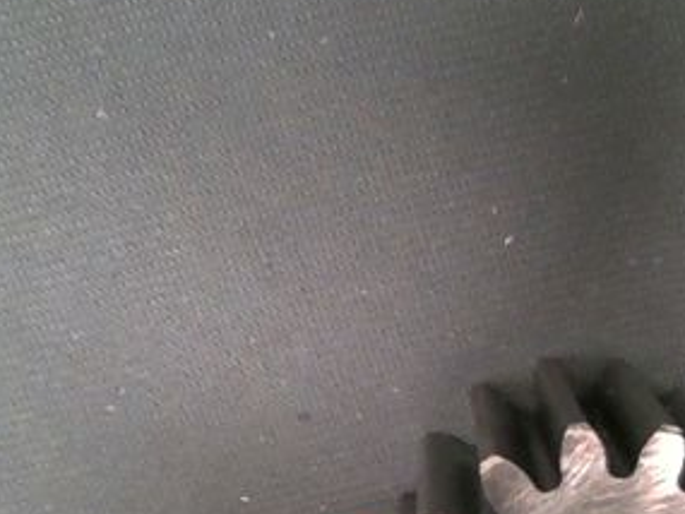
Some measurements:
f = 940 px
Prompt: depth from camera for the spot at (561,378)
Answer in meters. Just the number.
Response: 0.10

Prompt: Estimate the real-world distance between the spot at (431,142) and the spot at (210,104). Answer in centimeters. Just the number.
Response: 2

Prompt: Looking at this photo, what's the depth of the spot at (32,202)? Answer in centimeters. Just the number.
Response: 11

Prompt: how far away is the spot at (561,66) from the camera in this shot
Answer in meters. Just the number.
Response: 0.10

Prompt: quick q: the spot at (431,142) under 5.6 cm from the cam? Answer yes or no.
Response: no

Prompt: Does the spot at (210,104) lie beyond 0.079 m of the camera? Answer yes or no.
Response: yes

